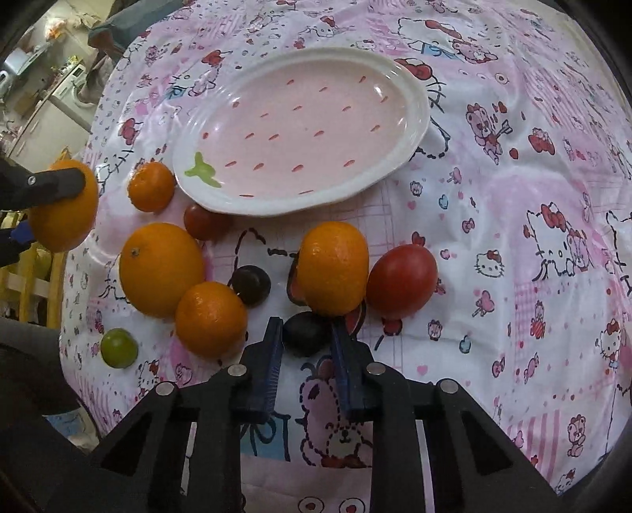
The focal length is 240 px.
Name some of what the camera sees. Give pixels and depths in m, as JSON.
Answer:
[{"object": "smaller dark red fruit", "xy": [205, 221], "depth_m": 0.148}, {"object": "green lime", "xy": [118, 347], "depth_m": 0.131}, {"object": "red tomato", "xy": [402, 280], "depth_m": 0.103}, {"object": "dark plum", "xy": [303, 334], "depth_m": 0.112}, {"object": "plate", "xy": [300, 130], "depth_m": 0.175}]

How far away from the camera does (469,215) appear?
0.120 meters

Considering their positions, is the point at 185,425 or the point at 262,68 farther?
the point at 262,68

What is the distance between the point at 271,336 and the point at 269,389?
0.100 ft

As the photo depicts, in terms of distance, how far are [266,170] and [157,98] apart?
0.805ft

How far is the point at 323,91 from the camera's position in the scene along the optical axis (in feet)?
0.602

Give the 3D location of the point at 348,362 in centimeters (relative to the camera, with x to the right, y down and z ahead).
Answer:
(1.6, 3.6, 8.4)

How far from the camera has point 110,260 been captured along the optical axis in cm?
17.3

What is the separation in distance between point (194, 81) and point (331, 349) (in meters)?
0.337

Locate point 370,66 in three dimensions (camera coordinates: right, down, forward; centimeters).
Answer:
(5.7, -17.4, 15.8)

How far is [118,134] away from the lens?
0.212 m

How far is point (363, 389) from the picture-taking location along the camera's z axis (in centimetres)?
7.1

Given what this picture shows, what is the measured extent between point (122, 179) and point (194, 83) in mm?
152

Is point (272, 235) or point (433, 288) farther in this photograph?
point (272, 235)

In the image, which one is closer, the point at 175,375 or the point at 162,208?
the point at 175,375

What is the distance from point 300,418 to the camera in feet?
0.342

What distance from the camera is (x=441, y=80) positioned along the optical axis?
140 mm

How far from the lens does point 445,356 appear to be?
0.320 ft
